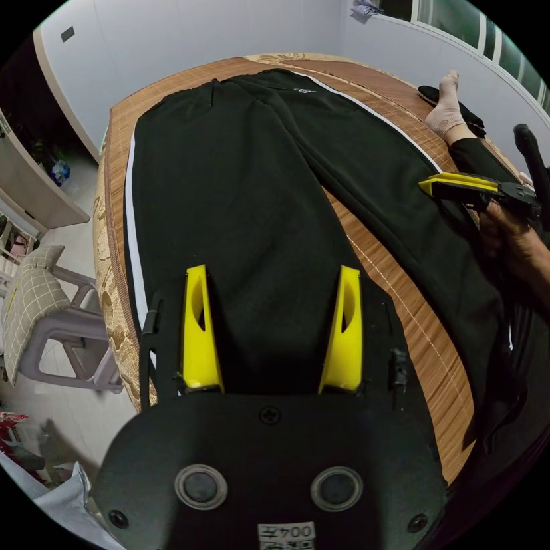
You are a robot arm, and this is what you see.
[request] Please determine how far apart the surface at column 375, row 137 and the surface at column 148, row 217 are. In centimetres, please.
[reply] roughly 47.0 centimetres
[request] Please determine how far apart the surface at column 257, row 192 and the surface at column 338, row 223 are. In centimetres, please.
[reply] roughly 11.8 centimetres
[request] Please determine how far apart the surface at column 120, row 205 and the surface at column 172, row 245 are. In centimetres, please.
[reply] roughly 16.8 centimetres
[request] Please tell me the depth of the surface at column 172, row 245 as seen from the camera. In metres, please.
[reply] roughly 0.226 metres
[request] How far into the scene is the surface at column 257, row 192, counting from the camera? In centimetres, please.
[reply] roughly 24.3 centimetres
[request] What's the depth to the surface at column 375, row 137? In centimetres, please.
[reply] roughly 30.9 centimetres
